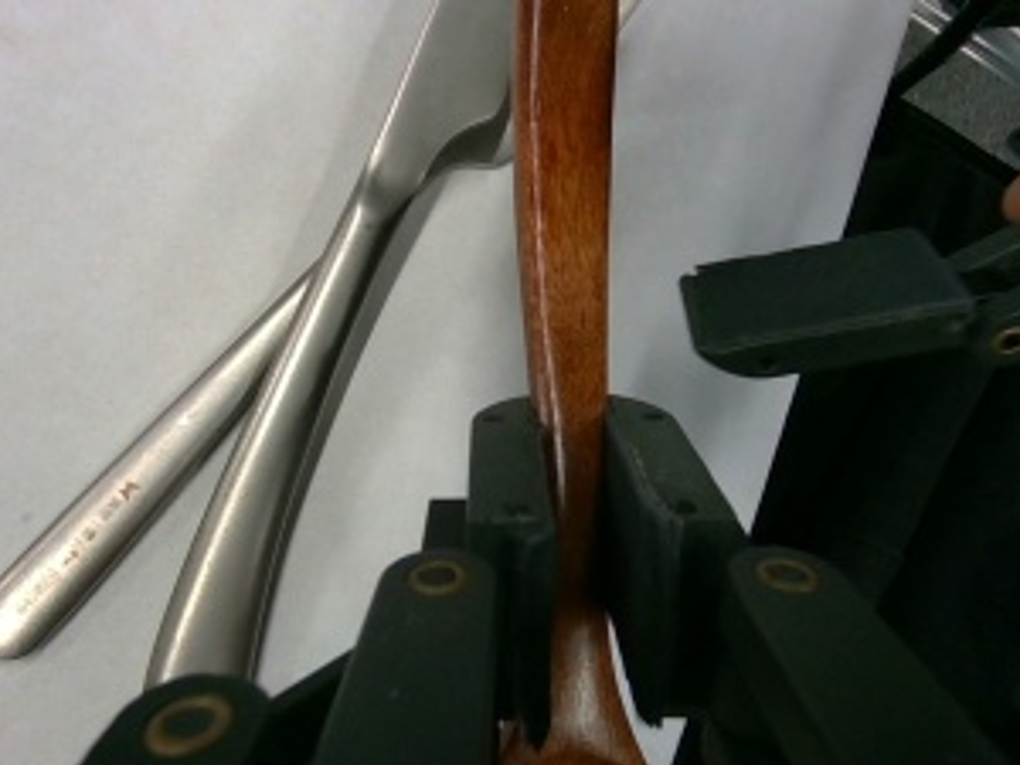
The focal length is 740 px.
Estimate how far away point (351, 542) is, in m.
0.152
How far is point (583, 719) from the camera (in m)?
0.083
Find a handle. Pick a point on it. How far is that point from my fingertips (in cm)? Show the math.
Where the fingertips would meet: pixel (568, 458), depth: about 11.4 cm
Handle: pixel (62, 566), depth: about 13.4 cm
Forward = object depth - fingertip depth = 13.4 - 11.4 = 2.0 cm
Right of the fingertips: about -9.1 cm
Down from the fingertips: about 2.1 cm
Total distance = sqrt(forward^2 + right^2 + down^2) = sqrt(2.0^2 + (-9.1)^2 + 2.1^2) = 9.6 cm
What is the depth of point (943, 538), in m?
0.214
